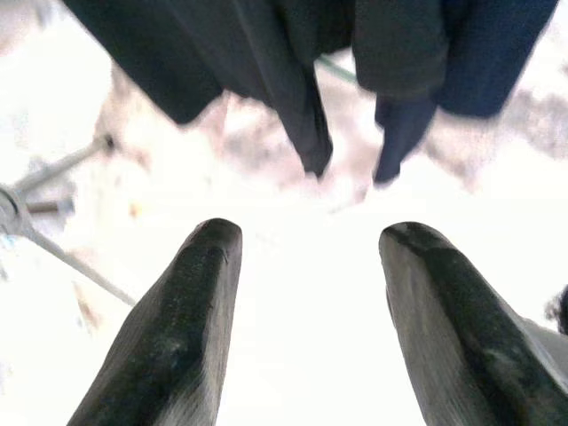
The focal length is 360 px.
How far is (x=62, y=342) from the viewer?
2.265ft

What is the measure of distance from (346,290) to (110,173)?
533mm

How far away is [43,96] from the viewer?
786 millimetres

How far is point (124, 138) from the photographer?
2.446 feet

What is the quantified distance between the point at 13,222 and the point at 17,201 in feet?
0.111

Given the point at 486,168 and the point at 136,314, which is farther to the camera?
the point at 486,168

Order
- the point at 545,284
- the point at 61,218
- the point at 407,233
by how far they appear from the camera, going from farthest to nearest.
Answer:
the point at 61,218 > the point at 545,284 > the point at 407,233

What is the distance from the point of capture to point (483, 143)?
2.031 ft

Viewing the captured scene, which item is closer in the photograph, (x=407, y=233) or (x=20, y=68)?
(x=407, y=233)

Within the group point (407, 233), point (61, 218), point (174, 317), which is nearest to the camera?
point (174, 317)

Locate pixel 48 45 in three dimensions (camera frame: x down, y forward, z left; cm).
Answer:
(-37.9, 80.1, 54.4)

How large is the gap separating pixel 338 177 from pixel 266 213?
0.147 m

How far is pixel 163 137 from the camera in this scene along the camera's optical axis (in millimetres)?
730

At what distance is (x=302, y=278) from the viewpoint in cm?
63.7

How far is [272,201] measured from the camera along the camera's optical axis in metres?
0.663

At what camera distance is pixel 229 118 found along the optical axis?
70.4 centimetres

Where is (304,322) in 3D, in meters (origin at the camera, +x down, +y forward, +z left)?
(0.191, 0.625, -0.027)

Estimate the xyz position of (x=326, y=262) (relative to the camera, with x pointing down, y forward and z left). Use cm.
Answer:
(8.7, 63.4, -6.5)

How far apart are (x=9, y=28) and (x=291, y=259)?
84.5 centimetres

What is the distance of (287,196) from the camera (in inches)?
25.98

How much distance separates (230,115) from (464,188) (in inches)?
17.78

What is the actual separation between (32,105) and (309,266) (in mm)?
709

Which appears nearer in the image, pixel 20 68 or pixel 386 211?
pixel 386 211
